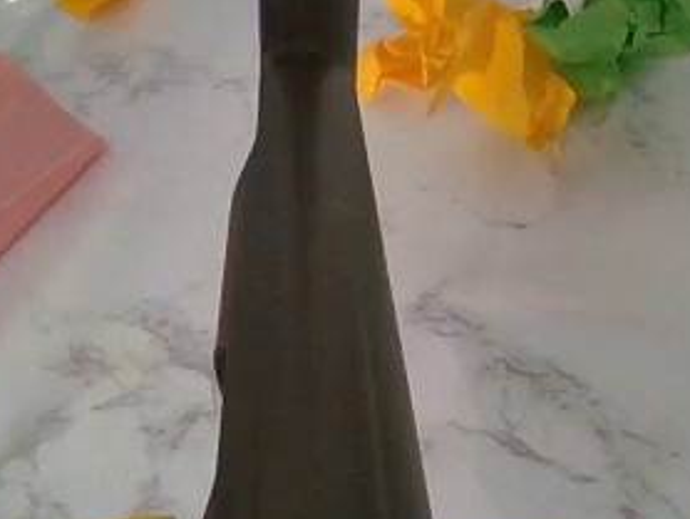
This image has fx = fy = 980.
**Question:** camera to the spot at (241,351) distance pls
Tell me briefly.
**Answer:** 10.6 cm.

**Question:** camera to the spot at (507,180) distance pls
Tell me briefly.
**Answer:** 33.1 cm.

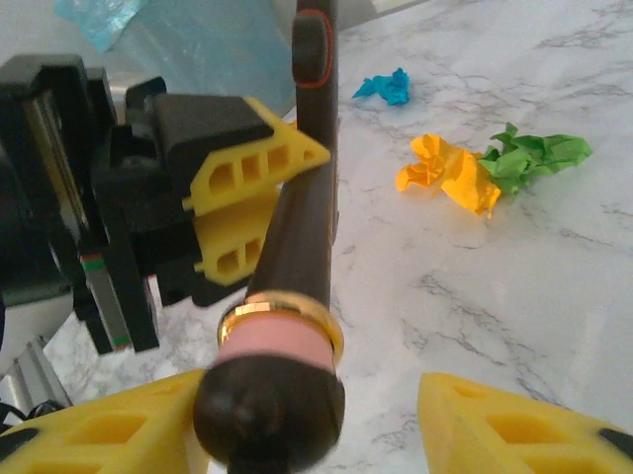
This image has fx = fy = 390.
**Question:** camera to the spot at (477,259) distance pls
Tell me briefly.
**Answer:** 27.8 cm.

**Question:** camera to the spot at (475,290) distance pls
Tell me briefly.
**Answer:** 26.5 cm.

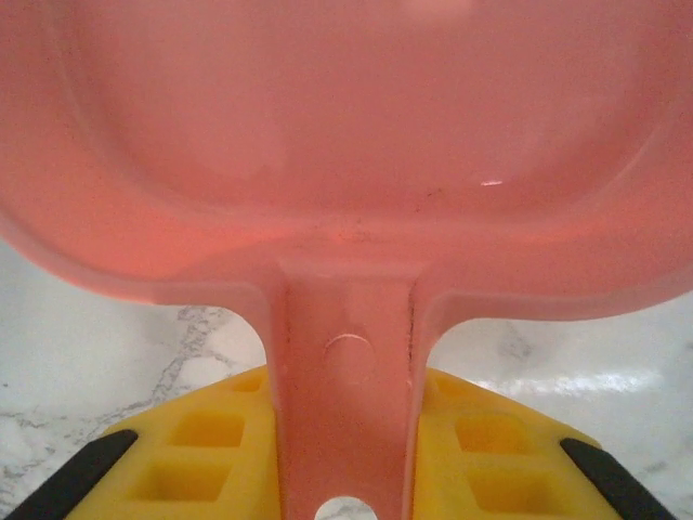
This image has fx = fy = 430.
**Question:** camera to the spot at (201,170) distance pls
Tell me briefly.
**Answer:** 11.8 cm.

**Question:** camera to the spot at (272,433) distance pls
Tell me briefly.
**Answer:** 6.8 cm.

